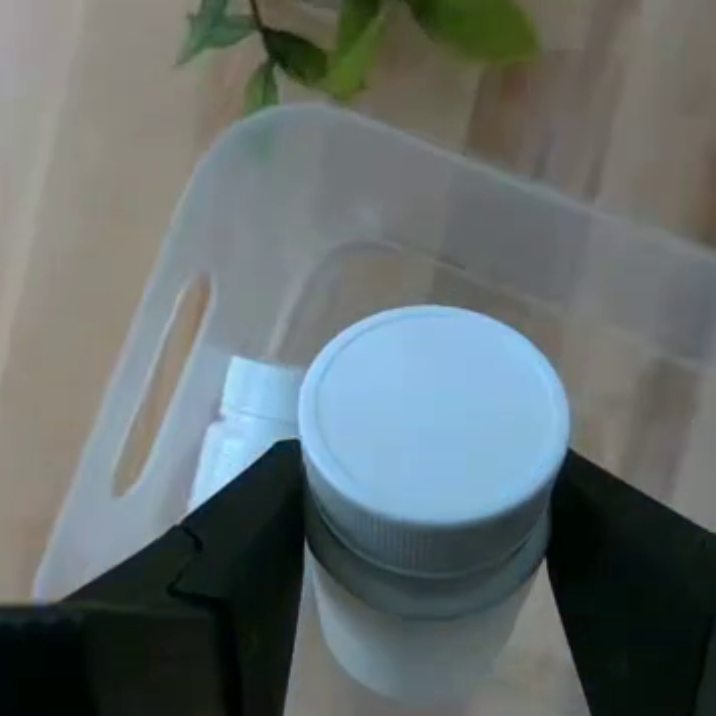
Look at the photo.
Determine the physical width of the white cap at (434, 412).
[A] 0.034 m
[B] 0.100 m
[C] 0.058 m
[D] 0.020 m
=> A
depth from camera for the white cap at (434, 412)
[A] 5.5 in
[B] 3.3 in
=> B
